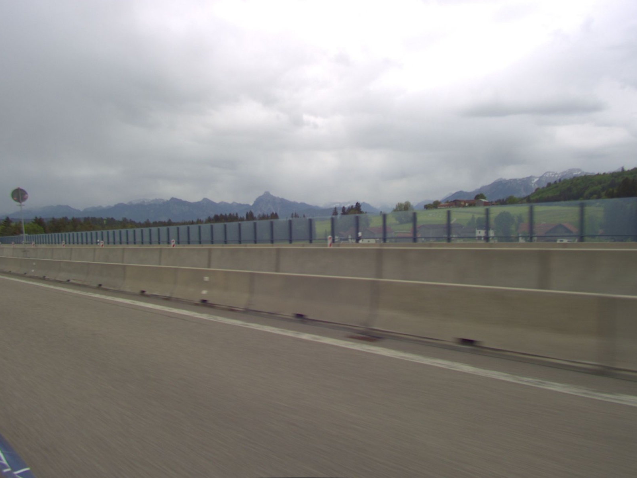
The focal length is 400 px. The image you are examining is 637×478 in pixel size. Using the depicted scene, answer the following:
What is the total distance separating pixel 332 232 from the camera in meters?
24.9

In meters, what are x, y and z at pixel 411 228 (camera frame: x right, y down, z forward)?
(5.42, -0.58, 23.34)

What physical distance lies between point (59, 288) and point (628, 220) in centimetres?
2242

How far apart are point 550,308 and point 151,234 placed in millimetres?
44229

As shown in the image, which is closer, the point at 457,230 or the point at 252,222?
the point at 457,230

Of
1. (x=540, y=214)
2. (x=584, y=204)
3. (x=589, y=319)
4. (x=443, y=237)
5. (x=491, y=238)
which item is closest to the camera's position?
(x=589, y=319)

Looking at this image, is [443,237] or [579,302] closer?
[579,302]

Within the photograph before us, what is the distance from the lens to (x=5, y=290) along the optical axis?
1301 cm

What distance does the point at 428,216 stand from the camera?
2253 cm

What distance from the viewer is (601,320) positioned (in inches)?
179

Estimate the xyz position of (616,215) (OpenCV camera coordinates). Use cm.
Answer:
(1264, -97, 1735)

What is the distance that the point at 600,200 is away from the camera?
1764 cm

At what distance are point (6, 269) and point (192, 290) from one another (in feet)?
60.9

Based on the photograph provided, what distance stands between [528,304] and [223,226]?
3154 cm

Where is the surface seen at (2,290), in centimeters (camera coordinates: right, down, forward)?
(-1060, 170, 1297)

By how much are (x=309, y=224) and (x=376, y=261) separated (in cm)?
1998

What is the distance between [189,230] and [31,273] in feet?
66.9

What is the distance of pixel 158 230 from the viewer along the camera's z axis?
1666 inches

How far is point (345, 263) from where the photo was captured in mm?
8819

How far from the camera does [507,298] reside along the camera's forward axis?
5.16 metres

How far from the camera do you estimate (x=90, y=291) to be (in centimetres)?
1247

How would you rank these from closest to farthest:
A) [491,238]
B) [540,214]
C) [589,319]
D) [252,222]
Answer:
[589,319] → [540,214] → [491,238] → [252,222]

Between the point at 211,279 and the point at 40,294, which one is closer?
the point at 211,279
